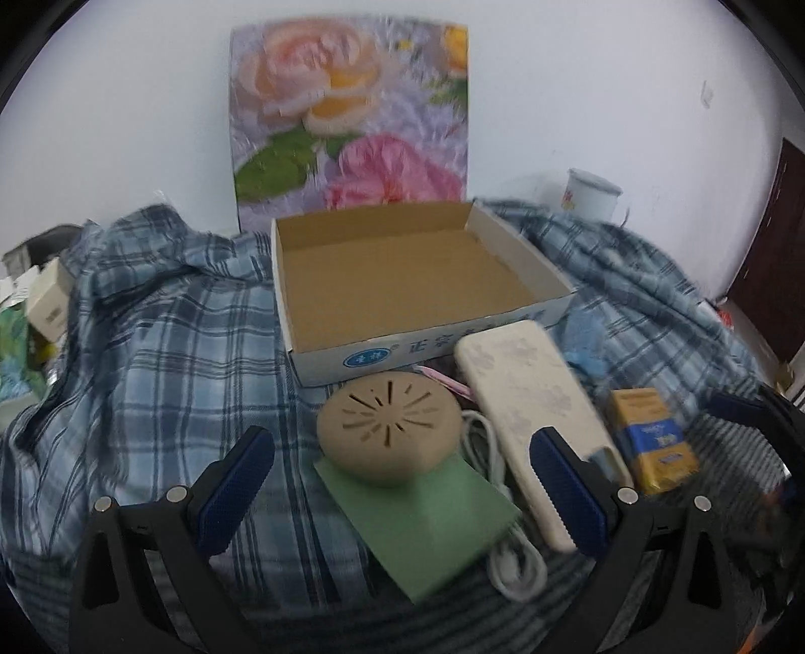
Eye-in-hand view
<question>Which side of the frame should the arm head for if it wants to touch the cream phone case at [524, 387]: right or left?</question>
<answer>right</answer>
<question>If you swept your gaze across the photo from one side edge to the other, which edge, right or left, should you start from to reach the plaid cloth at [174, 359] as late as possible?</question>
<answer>right</answer>
